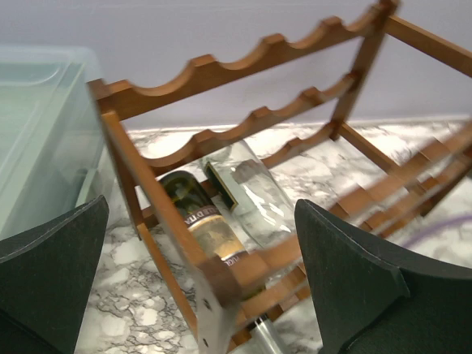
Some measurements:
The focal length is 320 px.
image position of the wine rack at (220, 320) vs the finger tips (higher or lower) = lower
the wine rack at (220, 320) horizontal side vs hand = right
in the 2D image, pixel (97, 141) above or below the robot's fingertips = above
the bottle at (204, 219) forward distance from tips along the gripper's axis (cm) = 12.9
